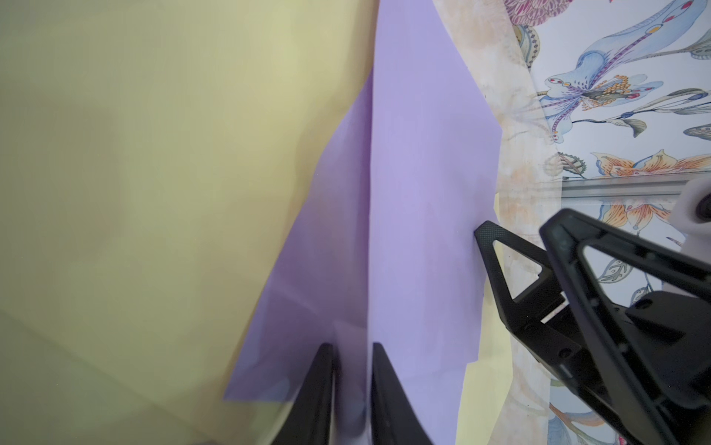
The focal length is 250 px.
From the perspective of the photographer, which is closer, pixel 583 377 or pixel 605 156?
pixel 583 377

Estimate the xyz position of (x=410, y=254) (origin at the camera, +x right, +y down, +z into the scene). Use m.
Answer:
(0.030, 0.018, 0.130)

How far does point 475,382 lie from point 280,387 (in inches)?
7.17

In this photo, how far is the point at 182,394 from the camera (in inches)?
2.64

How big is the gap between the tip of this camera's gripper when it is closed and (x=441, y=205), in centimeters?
9.6

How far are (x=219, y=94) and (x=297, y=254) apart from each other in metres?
0.053

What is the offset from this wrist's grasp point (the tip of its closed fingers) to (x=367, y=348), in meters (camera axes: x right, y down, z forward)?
(0.006, 0.001, 0.008)

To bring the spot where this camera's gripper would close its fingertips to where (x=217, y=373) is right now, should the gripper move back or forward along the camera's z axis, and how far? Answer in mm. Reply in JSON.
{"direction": "back", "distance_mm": 22}

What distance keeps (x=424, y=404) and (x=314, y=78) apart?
168 mm

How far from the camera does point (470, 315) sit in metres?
0.184

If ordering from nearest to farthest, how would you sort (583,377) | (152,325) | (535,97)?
(152,325)
(583,377)
(535,97)

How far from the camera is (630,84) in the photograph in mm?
299

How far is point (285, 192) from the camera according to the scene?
0.086m

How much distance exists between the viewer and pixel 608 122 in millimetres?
364

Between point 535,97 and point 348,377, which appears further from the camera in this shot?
point 535,97

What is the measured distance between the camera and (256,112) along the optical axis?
0.256 feet

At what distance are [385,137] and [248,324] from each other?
0.088 metres

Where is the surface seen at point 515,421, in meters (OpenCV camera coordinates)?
(0.187, 0.220, 0.286)

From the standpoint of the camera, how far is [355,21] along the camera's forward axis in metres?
0.104

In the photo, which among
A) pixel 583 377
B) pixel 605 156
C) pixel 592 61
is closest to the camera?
pixel 583 377

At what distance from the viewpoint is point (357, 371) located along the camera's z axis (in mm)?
87

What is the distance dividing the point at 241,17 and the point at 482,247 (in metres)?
0.183

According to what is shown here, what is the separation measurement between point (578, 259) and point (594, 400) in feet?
0.295

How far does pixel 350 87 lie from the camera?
0.102 metres

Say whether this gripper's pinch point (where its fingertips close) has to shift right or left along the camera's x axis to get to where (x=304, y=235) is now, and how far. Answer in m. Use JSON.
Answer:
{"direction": "left", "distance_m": 0.018}

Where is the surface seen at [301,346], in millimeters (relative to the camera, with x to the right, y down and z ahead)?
(-19, 44, 91)
